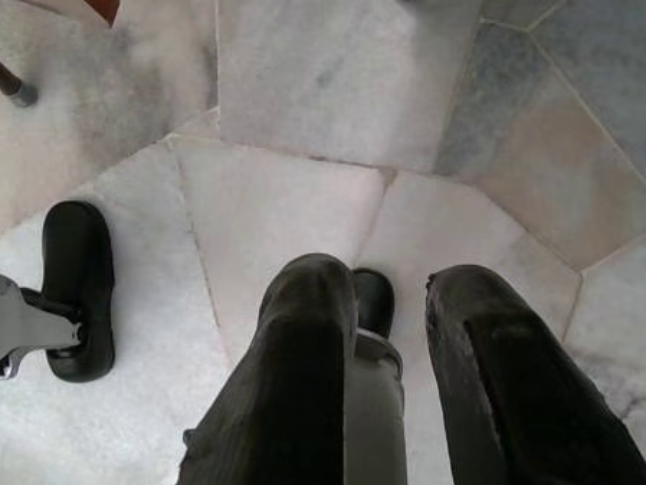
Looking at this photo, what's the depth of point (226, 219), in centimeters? Approx. 64.6 cm.
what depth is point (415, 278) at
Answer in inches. Approx. 24.7 in.
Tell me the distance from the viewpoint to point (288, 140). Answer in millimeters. Approx. 636 mm.
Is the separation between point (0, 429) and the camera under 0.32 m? No.
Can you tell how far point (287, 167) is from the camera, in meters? Approx. 0.636 m.
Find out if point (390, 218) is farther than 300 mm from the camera Yes.
